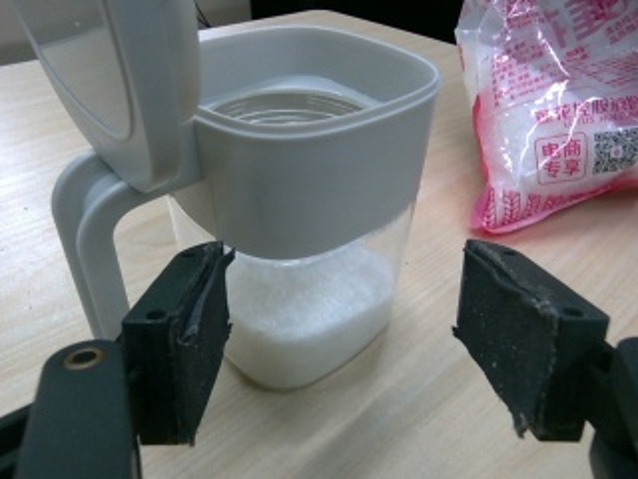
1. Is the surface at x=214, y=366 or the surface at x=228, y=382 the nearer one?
The surface at x=214, y=366.
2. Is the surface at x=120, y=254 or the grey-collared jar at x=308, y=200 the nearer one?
The grey-collared jar at x=308, y=200.
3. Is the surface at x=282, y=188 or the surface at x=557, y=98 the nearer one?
The surface at x=282, y=188.
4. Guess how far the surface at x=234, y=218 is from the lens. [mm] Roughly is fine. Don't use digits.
One hundred nine millimetres.
